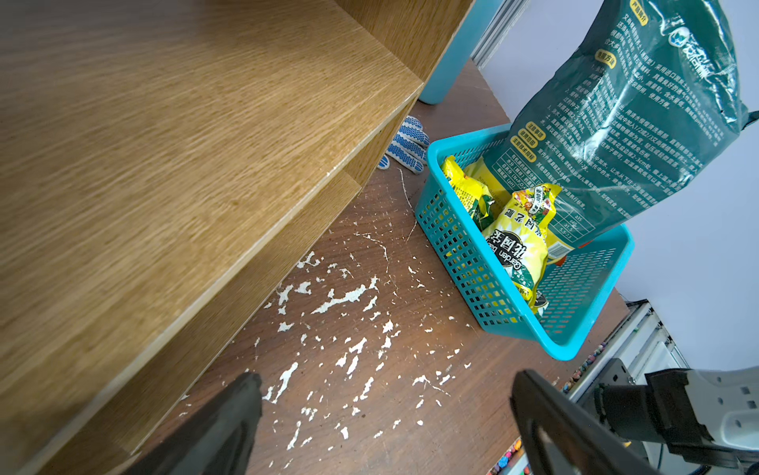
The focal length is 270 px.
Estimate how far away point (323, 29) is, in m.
0.204
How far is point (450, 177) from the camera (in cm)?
32.2
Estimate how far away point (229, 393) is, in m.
0.082
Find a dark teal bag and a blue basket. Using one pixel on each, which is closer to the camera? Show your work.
Dark teal bag: pixel (639, 111), depth ≈ 29.8 cm
Blue basket: pixel (578, 284), depth ≈ 38.3 cm
Compare the depths: 29.8 < 38.3
Closer to the camera: dark teal bag
